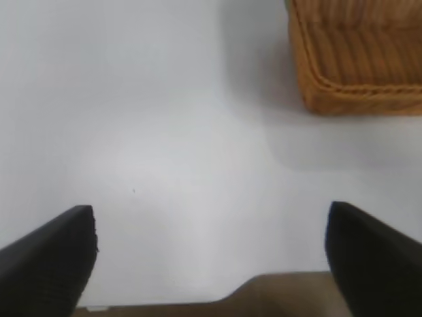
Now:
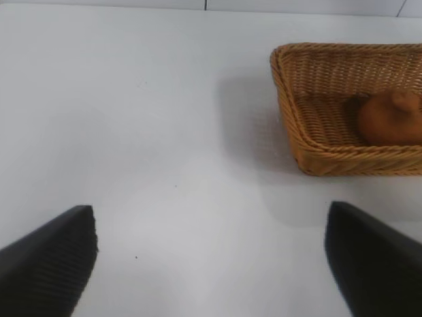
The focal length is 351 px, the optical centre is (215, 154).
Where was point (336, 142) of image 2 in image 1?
[350, 80]
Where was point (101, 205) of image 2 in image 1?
[94, 143]
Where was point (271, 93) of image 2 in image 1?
[281, 19]
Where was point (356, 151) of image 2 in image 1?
[371, 91]
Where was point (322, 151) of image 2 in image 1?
[335, 90]
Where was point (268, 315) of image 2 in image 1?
[266, 257]
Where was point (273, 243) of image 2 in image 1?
[275, 186]
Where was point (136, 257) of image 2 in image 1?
[133, 198]
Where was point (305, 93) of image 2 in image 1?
[319, 20]
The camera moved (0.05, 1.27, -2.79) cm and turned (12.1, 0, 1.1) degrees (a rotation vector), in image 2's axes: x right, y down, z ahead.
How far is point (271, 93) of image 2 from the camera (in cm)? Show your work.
Match in image 1: (281, 19)
Lens distortion: small
With the camera's turn undone = (281, 19) rotated by (-12.1, 0, -1.1) degrees = (276, 98)
Disparity in x = 276 - 271 = 5 px, too small to triangulate
Estimated depth ≈ 54.1 cm
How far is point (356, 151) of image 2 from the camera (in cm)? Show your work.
Match in image 1: (371, 91)
Lens distortion: small
With the camera's turn undone = (371, 91) rotated by (-12.1, 0, -1.1) degrees = (368, 163)
Disparity in x = 368 - 356 = 12 px
Pixels from centre = 368 - 215 = 153 px
Depth = (focal length × move right - pixels from centre × move ahead) / disparity = (351 × 0.05 - 153 × (-2.79)) / 12 = (17.55 - (-426.87)) / 12 = 444.42 / 12 = 37.0 cm
